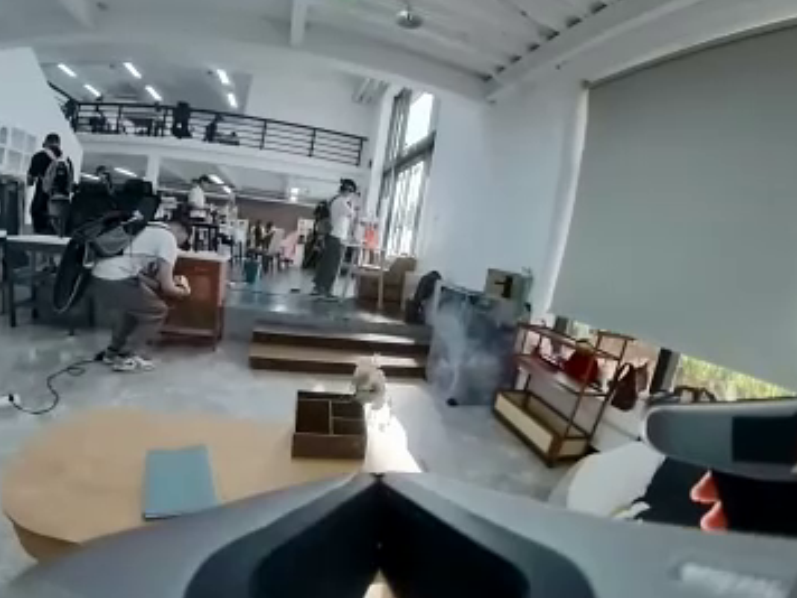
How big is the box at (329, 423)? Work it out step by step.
Real size: about 16.4 cm
Edges: (328, 457), (330, 394)
Size in the image = sqrt((330 - 328)^2 + (457 - 394)^2) = 63 px
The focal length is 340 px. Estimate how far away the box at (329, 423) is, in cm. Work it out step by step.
Depth = focal length * real size / size in the image = 340 * 16.4 / 63 = 88.5 cm
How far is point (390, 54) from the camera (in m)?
2.514
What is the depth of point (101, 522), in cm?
45.2
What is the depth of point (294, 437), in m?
0.775
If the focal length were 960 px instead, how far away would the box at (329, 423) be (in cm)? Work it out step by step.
Depth = focal length * real size / size in the image = 960 * 16.4 / 63 = 249.9 cm
